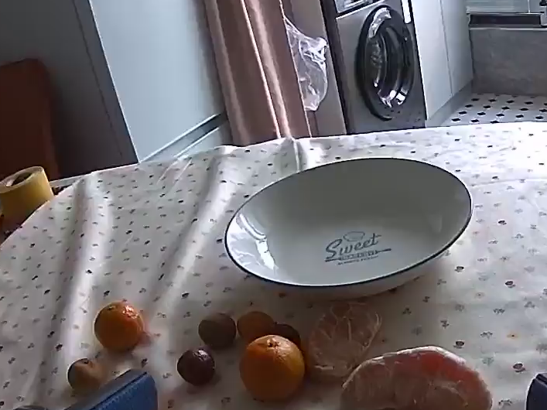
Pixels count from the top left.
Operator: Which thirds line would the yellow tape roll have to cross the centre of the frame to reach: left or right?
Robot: right
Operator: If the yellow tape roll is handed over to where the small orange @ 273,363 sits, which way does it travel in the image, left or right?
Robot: right
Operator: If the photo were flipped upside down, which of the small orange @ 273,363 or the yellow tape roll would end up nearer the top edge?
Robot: the small orange
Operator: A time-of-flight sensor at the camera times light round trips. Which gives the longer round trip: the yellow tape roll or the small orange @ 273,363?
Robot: the yellow tape roll
